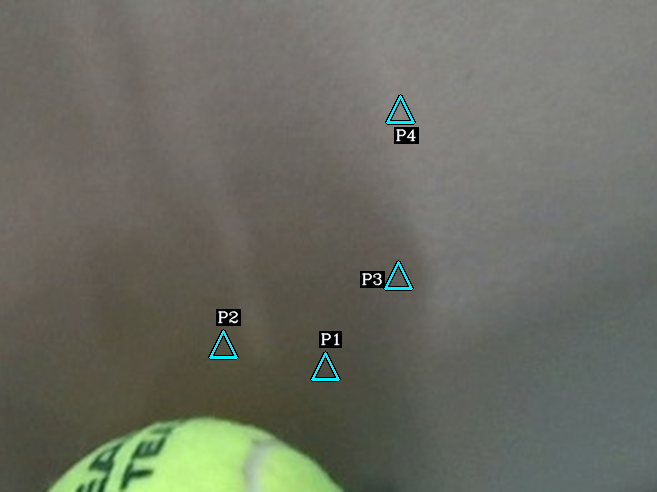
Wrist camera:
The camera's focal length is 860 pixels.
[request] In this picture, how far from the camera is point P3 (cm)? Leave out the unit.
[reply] 17.0
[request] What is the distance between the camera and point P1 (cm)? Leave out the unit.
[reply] 17.3
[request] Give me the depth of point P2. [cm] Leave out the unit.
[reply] 16.9
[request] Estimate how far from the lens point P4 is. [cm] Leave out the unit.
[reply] 16.3
